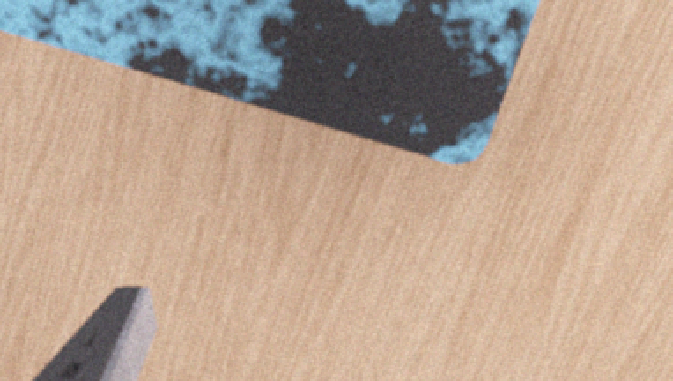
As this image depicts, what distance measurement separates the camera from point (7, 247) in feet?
1.470

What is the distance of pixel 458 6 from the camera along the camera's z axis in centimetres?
38.2

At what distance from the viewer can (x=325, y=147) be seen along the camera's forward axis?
16.30 inches

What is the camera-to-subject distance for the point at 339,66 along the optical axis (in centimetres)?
39.7

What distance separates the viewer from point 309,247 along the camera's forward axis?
1.427ft

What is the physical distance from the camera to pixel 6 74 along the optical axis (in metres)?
0.413

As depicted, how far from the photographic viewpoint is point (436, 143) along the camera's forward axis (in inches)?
16.05

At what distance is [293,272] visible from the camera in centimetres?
44.1
